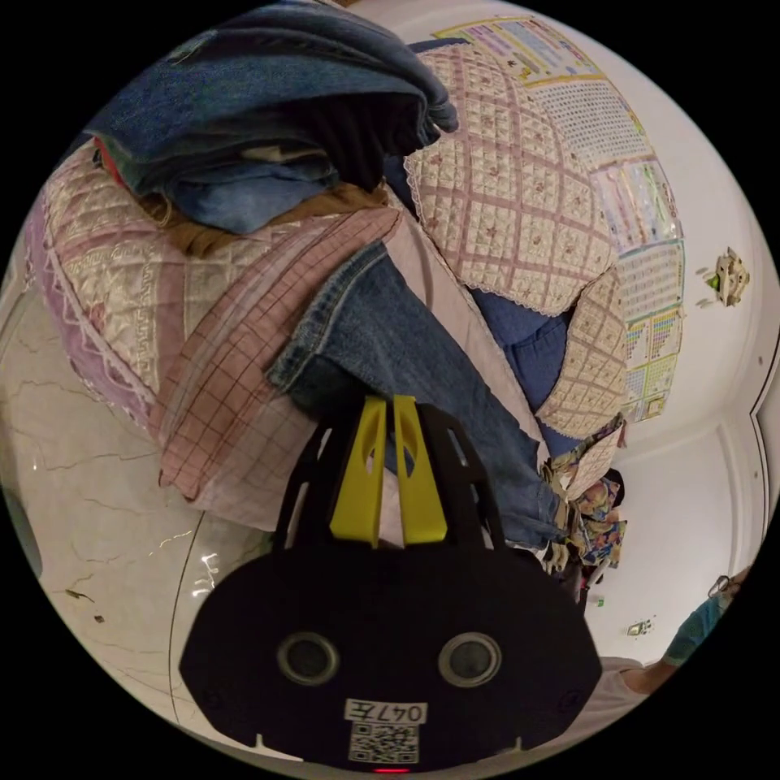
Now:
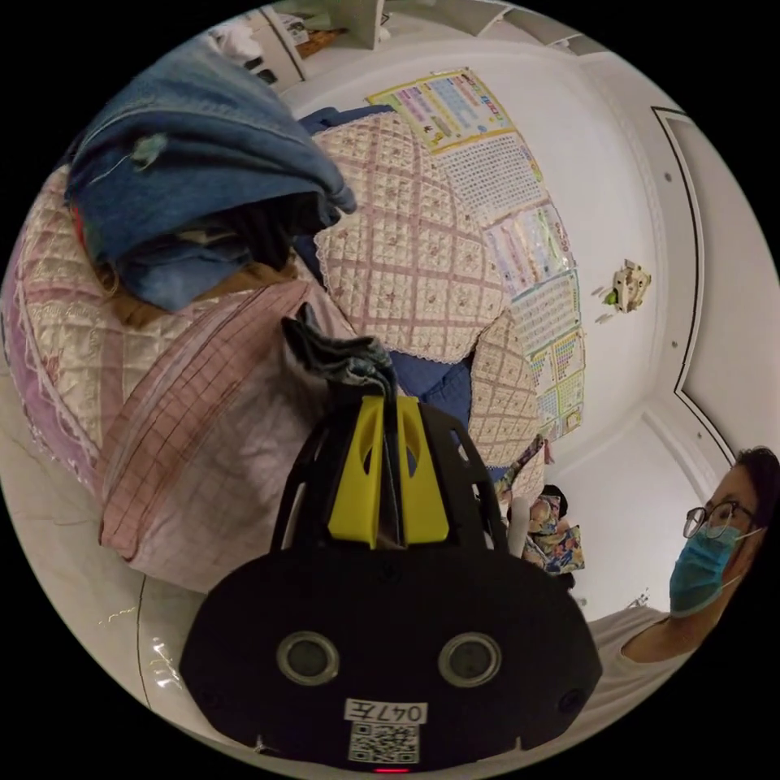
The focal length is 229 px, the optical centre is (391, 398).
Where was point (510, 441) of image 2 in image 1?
[591, 413]
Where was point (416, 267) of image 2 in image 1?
[520, 202]
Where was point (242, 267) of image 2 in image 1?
[326, 190]
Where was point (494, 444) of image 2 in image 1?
[575, 412]
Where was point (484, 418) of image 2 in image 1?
[573, 382]
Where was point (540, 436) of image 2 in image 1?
[621, 415]
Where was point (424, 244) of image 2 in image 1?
[528, 179]
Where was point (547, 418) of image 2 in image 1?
[630, 398]
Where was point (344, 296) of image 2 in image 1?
[439, 228]
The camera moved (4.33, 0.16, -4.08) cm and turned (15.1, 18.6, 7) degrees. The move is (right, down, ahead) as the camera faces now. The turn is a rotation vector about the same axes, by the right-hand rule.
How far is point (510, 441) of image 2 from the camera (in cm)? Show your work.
Same point in image 1: (591, 413)
Lens distortion: too large to triangulate
Depth by eye ≈ 148.0 cm
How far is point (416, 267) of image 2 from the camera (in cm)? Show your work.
Same point in image 1: (520, 202)
Lens distortion: too large to triangulate
Depth by eye ≈ 74.9 cm
